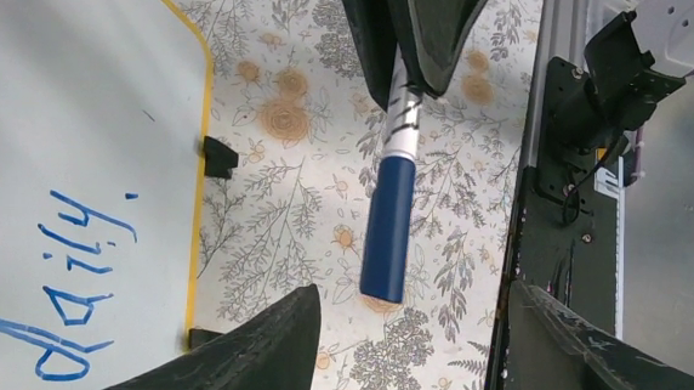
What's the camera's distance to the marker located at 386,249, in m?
0.139 m.
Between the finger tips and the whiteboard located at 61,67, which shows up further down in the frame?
The finger tips.
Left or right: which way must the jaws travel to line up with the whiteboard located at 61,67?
Left.
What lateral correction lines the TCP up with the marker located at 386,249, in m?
0.007 m to the left.
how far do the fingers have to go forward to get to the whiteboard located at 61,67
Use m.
0.171 m.
